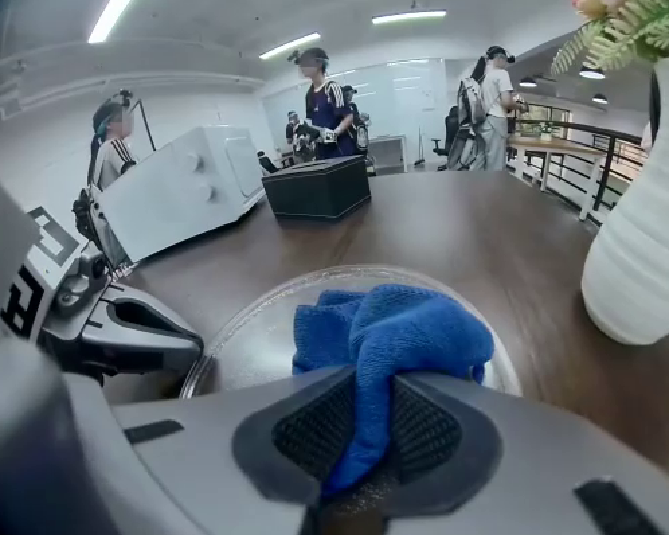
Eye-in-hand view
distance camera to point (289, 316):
194 millimetres.
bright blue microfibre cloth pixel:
(388, 325)
